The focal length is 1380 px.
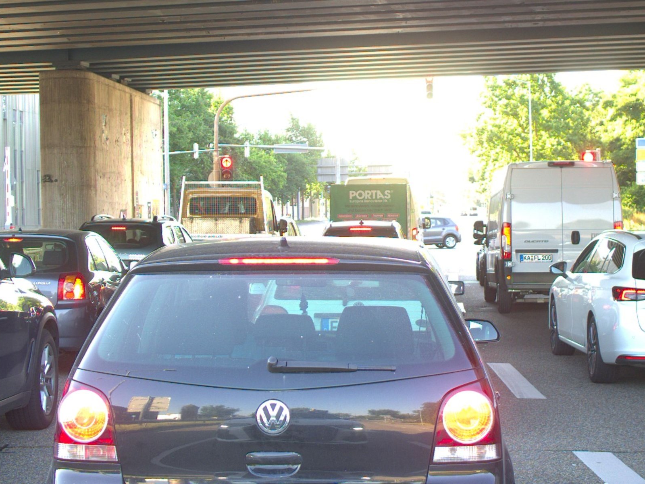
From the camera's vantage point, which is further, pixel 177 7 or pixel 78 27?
pixel 78 27

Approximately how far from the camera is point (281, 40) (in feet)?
98.2

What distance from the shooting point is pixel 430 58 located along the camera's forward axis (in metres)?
32.0

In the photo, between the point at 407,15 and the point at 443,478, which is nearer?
the point at 443,478

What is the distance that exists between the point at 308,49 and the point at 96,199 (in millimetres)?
5698

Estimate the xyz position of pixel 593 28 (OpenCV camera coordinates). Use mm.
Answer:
(5565, -4363, 28379)

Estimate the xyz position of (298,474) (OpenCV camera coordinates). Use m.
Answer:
(-0.07, 0.72, 4.32)

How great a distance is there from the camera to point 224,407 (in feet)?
14.2

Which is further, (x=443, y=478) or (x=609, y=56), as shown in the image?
(x=609, y=56)

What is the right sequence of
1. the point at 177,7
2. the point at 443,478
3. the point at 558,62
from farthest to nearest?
the point at 558,62, the point at 177,7, the point at 443,478

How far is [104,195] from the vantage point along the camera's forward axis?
100ft

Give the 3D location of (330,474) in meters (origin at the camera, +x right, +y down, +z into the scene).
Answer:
(0.02, 0.73, 4.35)

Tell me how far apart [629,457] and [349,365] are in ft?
17.0

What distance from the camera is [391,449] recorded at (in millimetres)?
4313

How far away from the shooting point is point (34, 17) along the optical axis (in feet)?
78.5

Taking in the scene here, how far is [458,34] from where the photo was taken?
95.3 ft

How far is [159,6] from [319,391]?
19.3m

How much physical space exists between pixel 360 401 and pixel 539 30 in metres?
25.1

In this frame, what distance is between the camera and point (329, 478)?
14.2 feet

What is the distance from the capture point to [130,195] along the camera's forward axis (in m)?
32.9

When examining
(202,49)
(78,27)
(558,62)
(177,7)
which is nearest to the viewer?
(177,7)

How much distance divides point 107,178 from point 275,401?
2669 cm

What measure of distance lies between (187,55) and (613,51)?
954 cm
